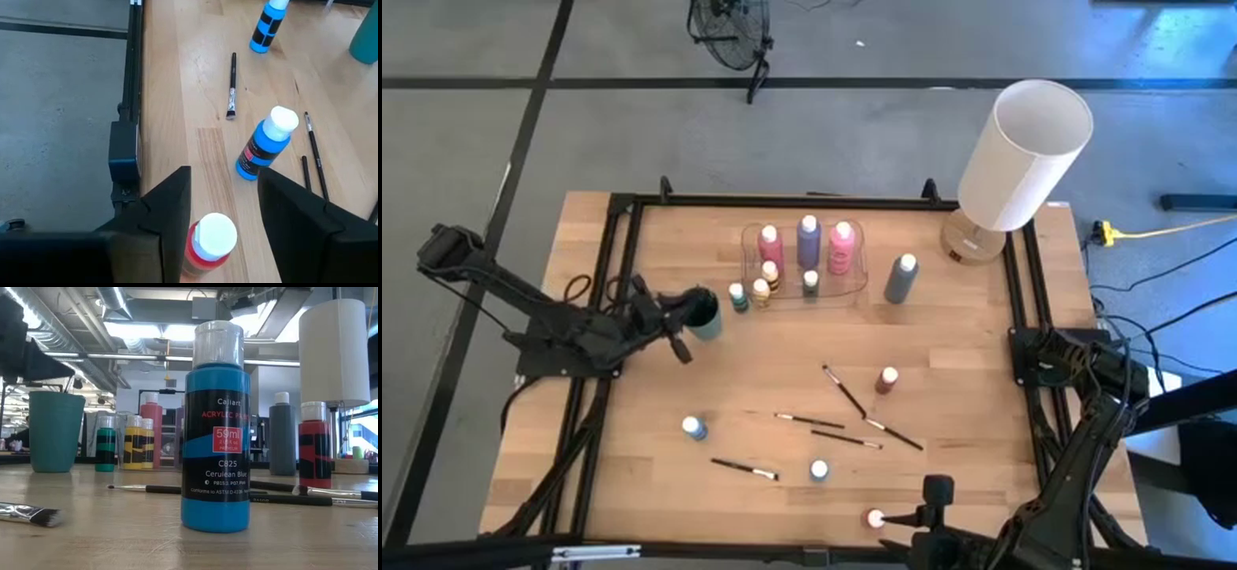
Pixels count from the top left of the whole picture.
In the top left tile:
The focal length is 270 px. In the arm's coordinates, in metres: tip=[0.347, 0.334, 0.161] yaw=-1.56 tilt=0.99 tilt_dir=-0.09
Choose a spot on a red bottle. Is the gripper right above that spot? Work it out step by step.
Red bottle: at (208, 242)
Spot straight below the gripper: (202, 230)
Offset right in the image ≈ 0.005 m
Offset up in the image ≈ -0.007 m
Image right, in the arm's axes = (cos(yaw), sin(yaw)) = (cos(-1.56), sin(-1.56)) = (0.011, -1.000)
Image up, in the arm's axes = (-sin(yaw), cos(yaw)) = (1.000, 0.011)
Move = offset right × image right + offset up × image up = 0.005 × (0.011, -1.000) + (-0.007) × (1.000, 0.011) = (-0.007, -0.005) m
New position = tip + move = (0.347, 0.334) + (-0.007, -0.005) = (0.340, 0.329) m
Distance to move = √((-0.007)² + (-0.005)²) = 0.009 m
Lined up (within 0.02 m)? 0.009 < 0.02, so yes
